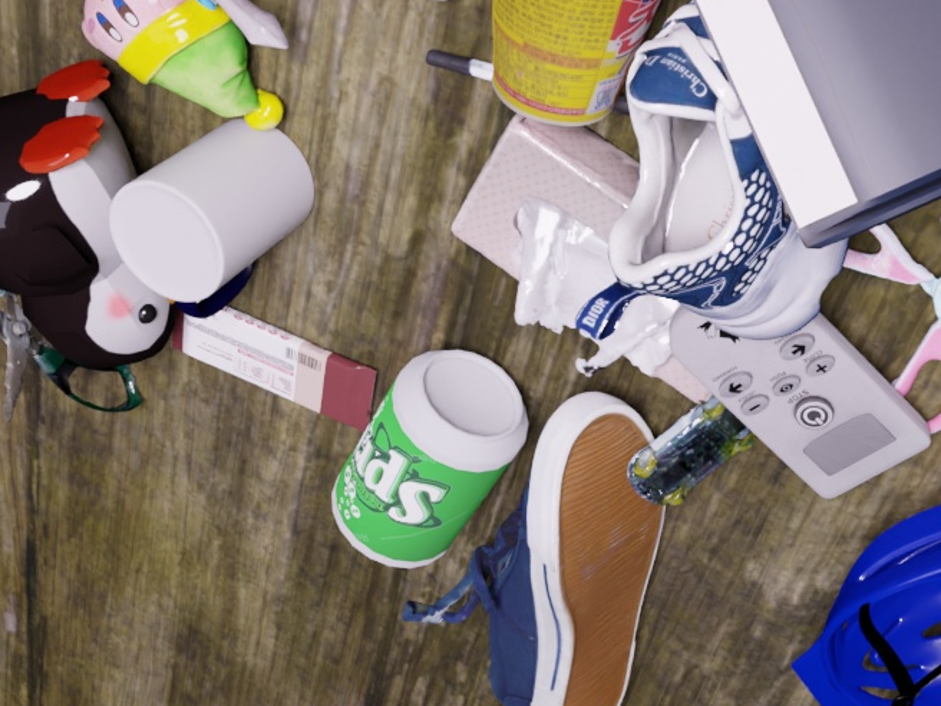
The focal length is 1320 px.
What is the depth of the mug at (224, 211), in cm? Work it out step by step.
Endpoints: (130, 272), (302, 152)
Physical span: about 12.8 cm
Apparent span = sqrt((302 - 130)^2 + (272 - 152)^2) = 210 px
Depth = focal length * physical span / apparent span = 1320 * 12.8 / 210 = 80.5 cm
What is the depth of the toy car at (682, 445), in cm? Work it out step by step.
Endpoints: (639, 495), (735, 416)
Physical span: about 7.3 cm
Apparent span = sqrt((735 - 639)^2 + (495 - 416)^2) = 124 px
Depth = focal length * physical span / apparent span = 1320 * 7.3 / 124 = 77.7 cm
